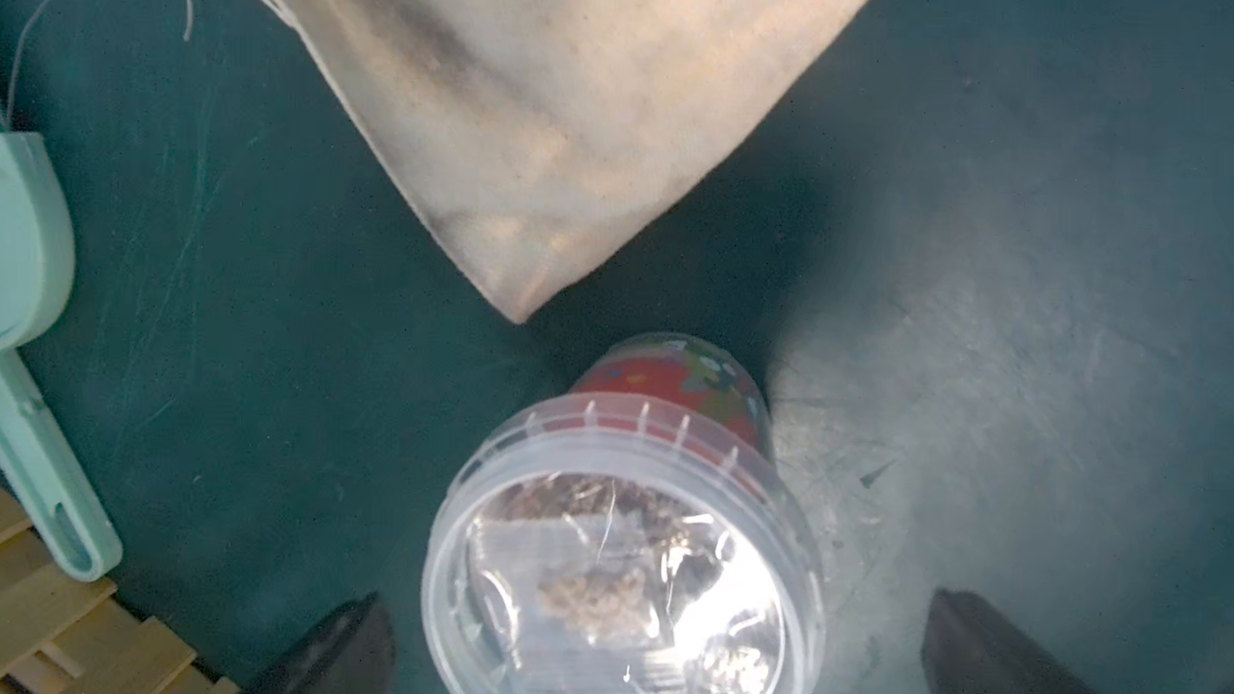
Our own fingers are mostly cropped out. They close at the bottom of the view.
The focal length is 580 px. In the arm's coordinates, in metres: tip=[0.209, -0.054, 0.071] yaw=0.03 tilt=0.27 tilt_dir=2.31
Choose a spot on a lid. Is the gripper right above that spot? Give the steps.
Lid: at (624, 617)
Spot straight below the gripper: (660, 612)
Offset right in the picture ~ -0.006 m
Offset up in the picture ~ -0.002 m
Picture right, in the arm's axes = (cos(yaw), sin(yaw)) = (cos(0.03), sin(0.03)) = (1.000, 0.030)
Picture up, in the arm's axes = (-sin(yaw), cos(yaw)) = (-0.030, 1.000)
Move = offset right * picture right + offset up * picture up = -0.006 * (1.000, 0.030) + (-0.002) * (-0.030, 1.000) = (-0.006, -0.002) m
Target = tip + move = (0.209, -0.054) + (-0.006, -0.002) = (0.203, -0.056) m
Distance to move = sqrt((-0.006)**2 + (-0.002)**2) = 0.006 m
Lined up (within 0.02 m)? 0.006 < 0.02, so yes
